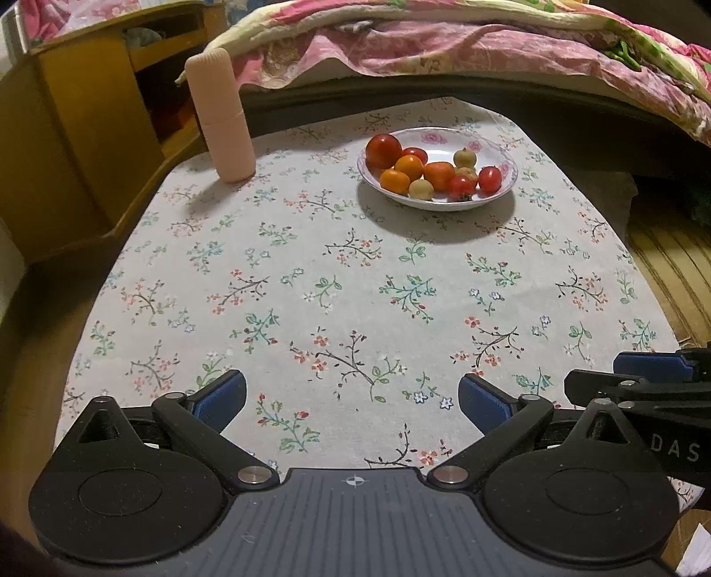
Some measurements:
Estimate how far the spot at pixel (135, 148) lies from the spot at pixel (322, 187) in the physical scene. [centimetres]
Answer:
68.6 cm
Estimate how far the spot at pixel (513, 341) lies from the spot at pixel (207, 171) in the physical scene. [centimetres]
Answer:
48.0 cm
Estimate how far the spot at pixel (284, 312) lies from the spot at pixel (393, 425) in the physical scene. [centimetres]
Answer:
13.1 cm
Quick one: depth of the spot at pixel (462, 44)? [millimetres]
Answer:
399 mm
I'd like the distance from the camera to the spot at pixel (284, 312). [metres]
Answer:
0.277 m
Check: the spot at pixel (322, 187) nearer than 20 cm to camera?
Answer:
No
